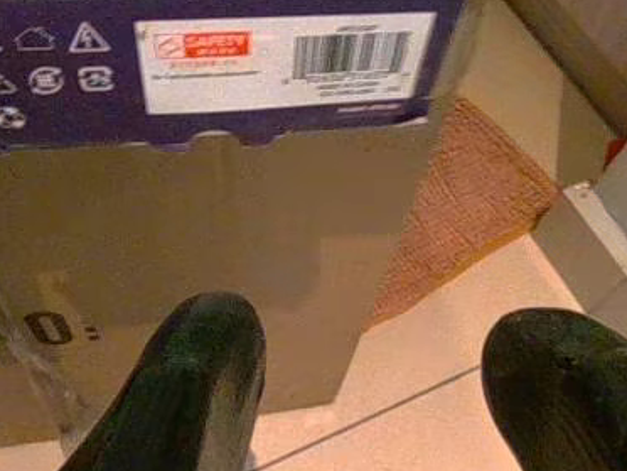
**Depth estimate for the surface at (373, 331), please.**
approx. 71.5 cm

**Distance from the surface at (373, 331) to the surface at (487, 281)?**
approx. 14.2 cm

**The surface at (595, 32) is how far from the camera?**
approx. 84.9 cm

